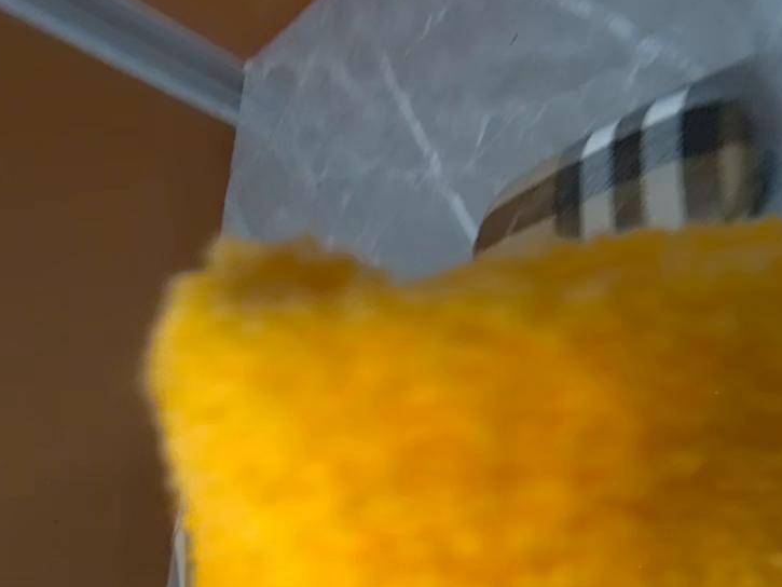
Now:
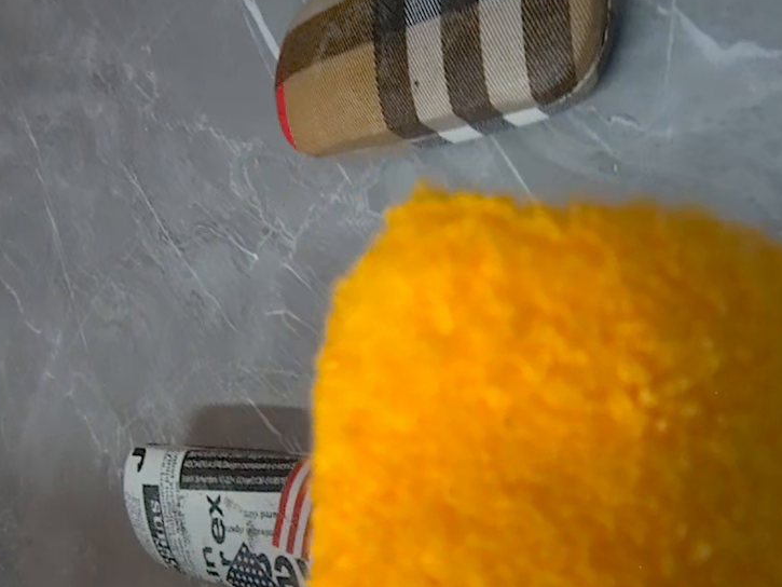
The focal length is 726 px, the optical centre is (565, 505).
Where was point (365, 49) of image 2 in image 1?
[547, 222]
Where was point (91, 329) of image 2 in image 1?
hidden
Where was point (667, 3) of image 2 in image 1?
out of view
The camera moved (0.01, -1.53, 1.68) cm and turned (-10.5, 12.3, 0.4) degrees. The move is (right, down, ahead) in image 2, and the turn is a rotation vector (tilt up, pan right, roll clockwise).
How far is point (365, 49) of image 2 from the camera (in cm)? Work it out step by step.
Same point in image 1: (547, 222)
Lens distortion: small, but non-square pixels can throw off triangulation
Depth ~ 27.4 cm
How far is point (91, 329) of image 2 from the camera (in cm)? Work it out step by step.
Same point in image 1: hidden, so can't triangulate
Depth ~ 45.6 cm
